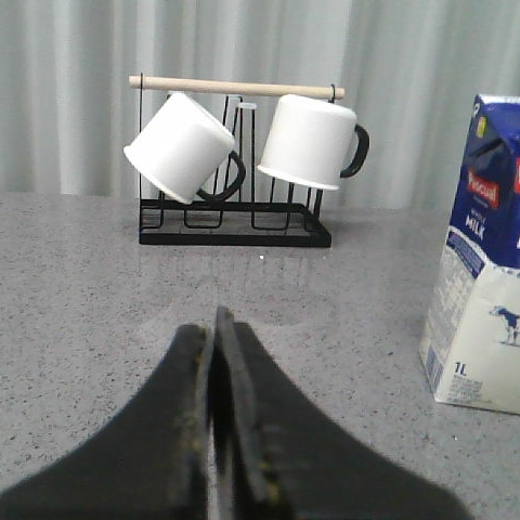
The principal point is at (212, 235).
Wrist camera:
Prompt: I need the 3D location of the cup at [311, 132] in the camera's coordinate frame (x right, y down, z forward). What is it in cm?
Response: (10.3, -10.7, 55.3)

